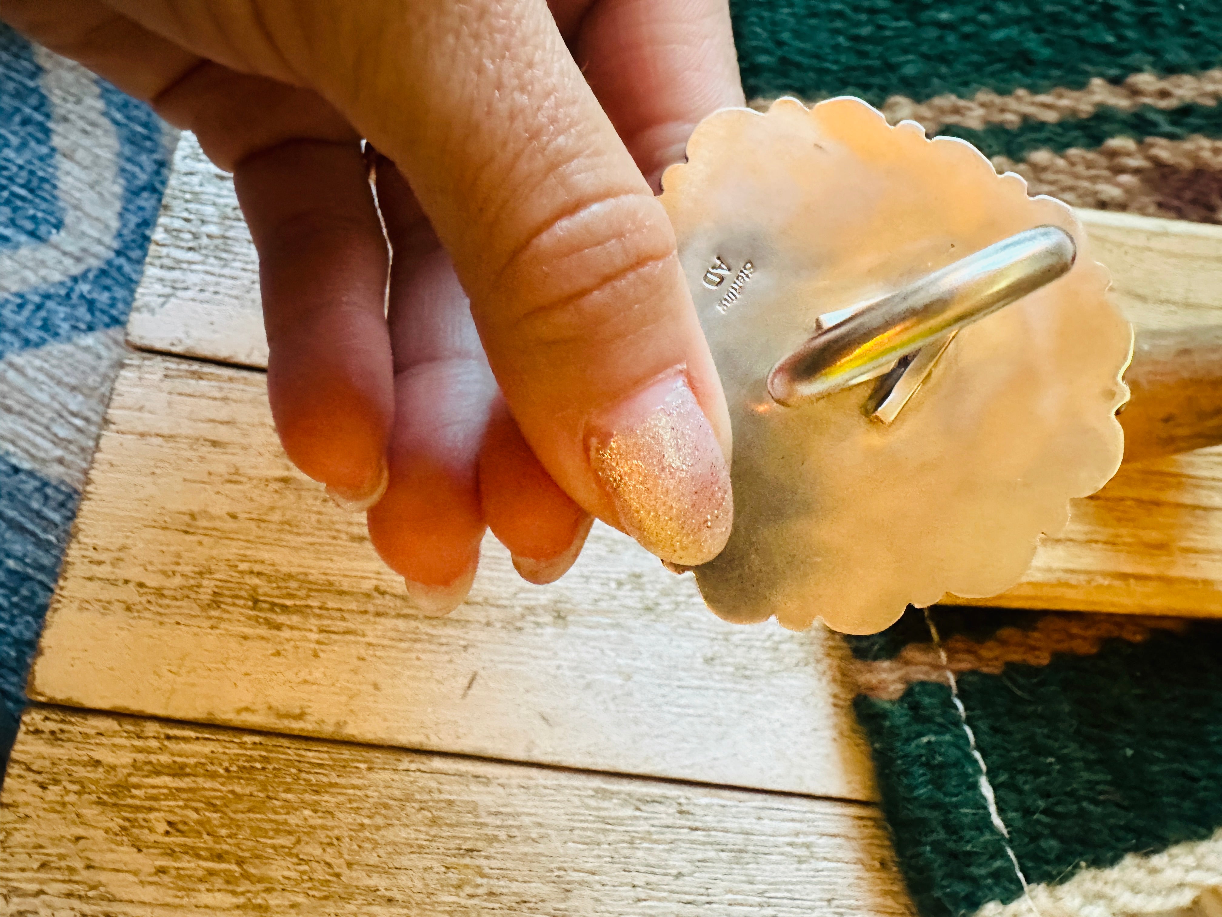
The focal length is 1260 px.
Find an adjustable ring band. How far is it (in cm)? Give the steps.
Location: (922, 314)
Opposite edges: (770, 390), (1071, 239)
Apparent span = √((1071 − 770)² + (390 − 239)²) = 337 px
Physical span ≈ 2.4 cm
Distance from the camera = focal length × physical span / apparent span = 1260 × 2.4 / 337 = 9.0 cm
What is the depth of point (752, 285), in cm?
10.1
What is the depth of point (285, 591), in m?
0.124
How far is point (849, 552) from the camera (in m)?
0.098
